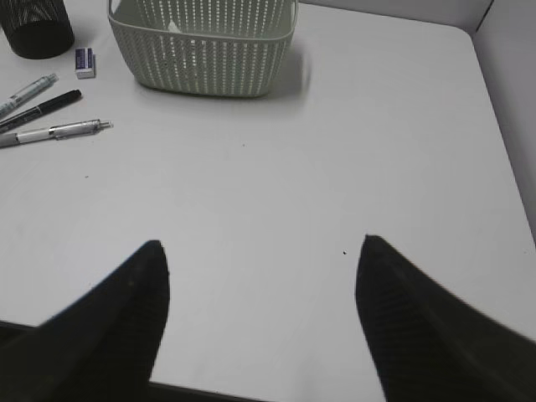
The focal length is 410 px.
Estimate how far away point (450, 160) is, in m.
0.468
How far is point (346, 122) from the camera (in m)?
0.492
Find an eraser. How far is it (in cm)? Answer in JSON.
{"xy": [85, 61], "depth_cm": 50.0}
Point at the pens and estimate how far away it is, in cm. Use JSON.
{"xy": [52, 132], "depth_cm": 43.4}
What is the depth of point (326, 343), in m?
0.330
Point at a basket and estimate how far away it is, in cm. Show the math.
Pixel: (205, 46)
Edges: (119, 49), (289, 49)
Size in pixels = 289 - 119 = 170 px
Physical size ≈ 18.3 cm
Depth = focal length * physical size / size in pixels = 410 * 18.3 / 170 = 44.1 cm
